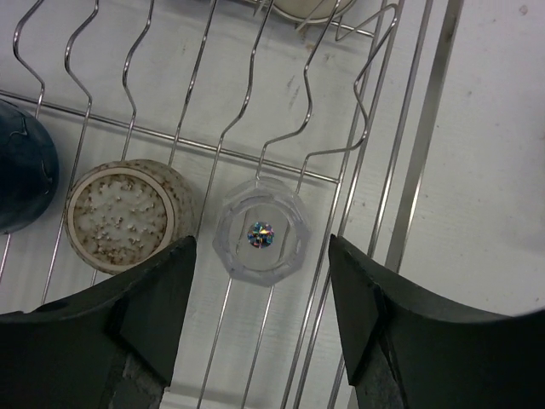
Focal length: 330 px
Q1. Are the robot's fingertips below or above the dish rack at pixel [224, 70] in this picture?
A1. The robot's fingertips appear below the dish rack at pixel [224, 70] in the picture.

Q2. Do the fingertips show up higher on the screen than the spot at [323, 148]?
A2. No.

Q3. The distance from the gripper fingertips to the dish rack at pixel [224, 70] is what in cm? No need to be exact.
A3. Right now, the dish rack is 17 cm from the gripper tips.

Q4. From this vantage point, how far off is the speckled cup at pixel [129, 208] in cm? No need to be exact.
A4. The speckled cup at pixel [129, 208] sits 18 cm from the camera.

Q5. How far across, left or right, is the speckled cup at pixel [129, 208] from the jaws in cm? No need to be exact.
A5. Measured sideways from the fingers, the position of the speckled cup at pixel [129, 208] is 7 cm to the left.

